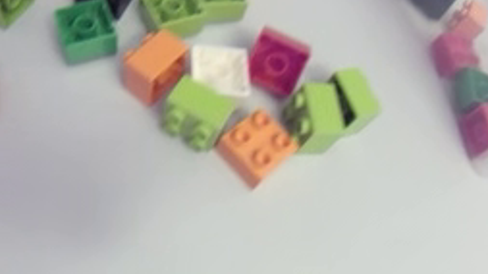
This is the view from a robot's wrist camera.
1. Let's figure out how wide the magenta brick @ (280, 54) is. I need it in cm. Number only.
3.1
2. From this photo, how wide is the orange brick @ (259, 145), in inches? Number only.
1.4
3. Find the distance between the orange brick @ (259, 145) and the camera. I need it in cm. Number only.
23.1
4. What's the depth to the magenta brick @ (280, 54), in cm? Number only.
24.2
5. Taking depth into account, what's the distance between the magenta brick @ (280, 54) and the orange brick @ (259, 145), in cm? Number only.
5.9
